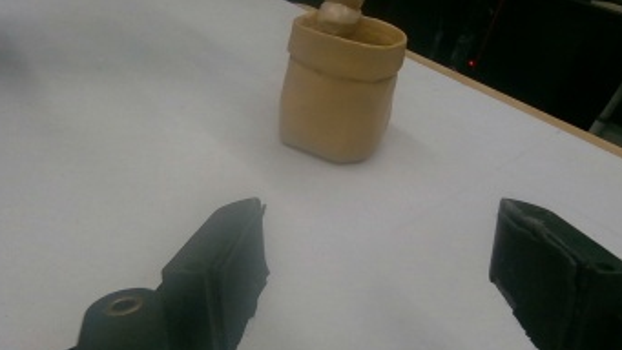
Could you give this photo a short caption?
Tan container on a white table
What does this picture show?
A tan, pot-like container with a folded-looking rim stands on a white tabletop, with the dark jaws of a gripper open in the foreground.
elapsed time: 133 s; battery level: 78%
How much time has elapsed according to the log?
The elapsed time is 133 s.
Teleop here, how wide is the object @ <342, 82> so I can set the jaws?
6.7 cm.
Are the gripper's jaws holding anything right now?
No, the jaws are open with nothing between them.
